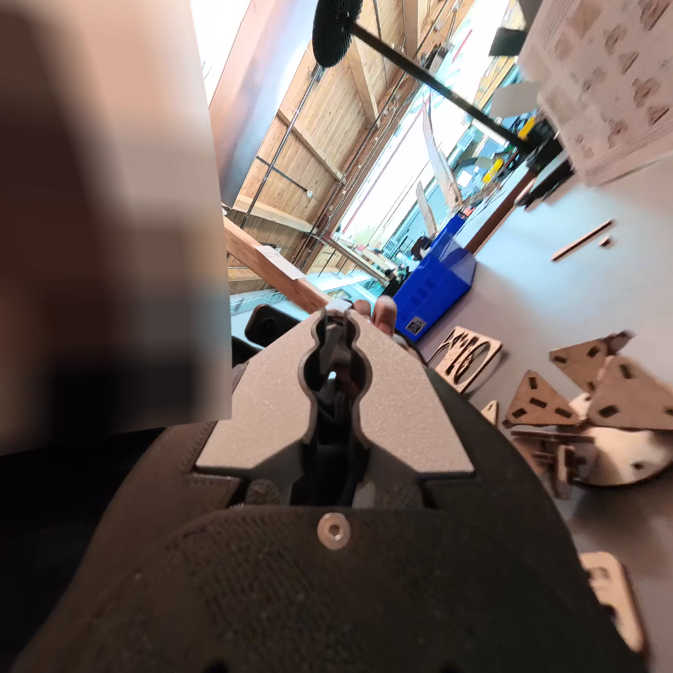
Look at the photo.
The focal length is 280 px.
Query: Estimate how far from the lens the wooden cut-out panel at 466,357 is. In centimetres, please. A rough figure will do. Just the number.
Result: 30
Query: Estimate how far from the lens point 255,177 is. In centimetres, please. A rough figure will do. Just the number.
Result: 404
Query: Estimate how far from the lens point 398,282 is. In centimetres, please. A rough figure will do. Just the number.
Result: 444
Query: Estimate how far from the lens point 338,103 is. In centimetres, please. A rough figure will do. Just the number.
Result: 455
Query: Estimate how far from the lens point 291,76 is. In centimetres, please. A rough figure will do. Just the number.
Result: 229
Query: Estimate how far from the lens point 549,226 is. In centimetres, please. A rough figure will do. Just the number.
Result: 38
